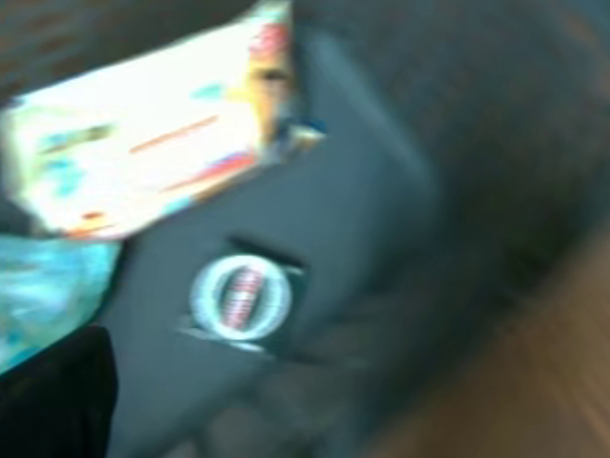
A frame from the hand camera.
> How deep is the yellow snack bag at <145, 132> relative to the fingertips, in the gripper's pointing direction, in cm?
30.6 centimetres
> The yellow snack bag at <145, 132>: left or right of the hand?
Left
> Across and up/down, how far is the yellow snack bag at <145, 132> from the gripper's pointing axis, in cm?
15.6 centimetres left, then 10.5 centimetres down
